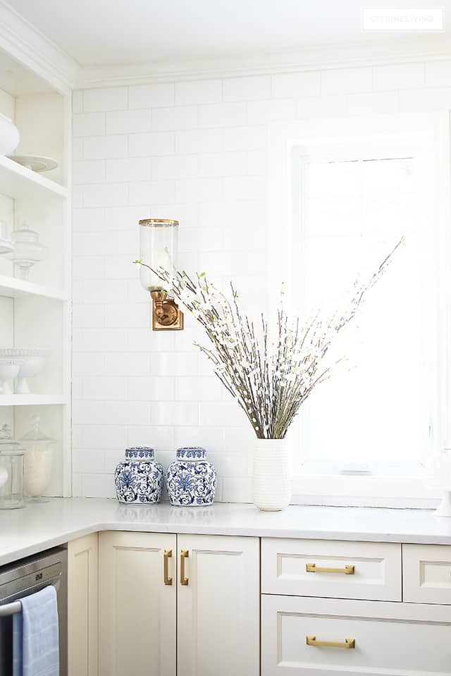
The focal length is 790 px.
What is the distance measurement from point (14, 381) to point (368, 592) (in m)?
1.71

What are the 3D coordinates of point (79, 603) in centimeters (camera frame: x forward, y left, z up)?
(268, 49, -90)

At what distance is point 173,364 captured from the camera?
11.0 feet

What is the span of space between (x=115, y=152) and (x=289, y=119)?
0.78 meters

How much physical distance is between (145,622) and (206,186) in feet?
5.75

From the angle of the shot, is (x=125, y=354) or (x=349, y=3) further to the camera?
(x=125, y=354)

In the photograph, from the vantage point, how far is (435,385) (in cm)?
308

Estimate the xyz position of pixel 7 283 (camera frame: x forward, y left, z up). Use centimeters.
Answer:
(293, 81, 20)

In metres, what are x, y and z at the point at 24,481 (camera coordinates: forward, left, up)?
(3.28, 0.84, -0.59)

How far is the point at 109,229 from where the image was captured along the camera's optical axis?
346 cm

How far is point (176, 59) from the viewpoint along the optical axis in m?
3.34

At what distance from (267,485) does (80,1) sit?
1909mm

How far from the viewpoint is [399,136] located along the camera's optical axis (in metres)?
3.21

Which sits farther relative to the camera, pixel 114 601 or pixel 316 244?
pixel 316 244

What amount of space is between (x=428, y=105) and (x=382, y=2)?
48cm

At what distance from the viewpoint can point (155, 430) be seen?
11.0 ft

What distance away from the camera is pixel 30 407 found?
346cm

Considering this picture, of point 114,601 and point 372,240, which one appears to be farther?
point 372,240

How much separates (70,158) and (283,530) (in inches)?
74.2

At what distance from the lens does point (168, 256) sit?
3.22 metres

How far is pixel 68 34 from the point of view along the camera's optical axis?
3123mm
